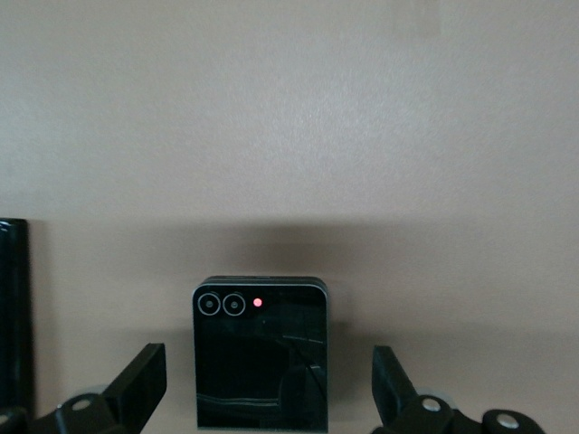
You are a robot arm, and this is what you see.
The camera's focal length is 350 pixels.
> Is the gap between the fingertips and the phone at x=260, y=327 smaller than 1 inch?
yes
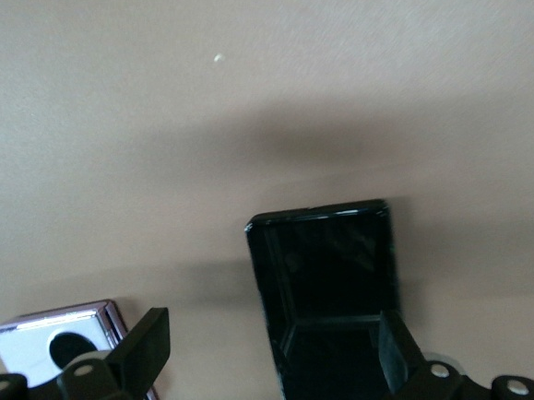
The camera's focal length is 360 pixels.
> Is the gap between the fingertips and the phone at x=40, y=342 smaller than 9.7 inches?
yes
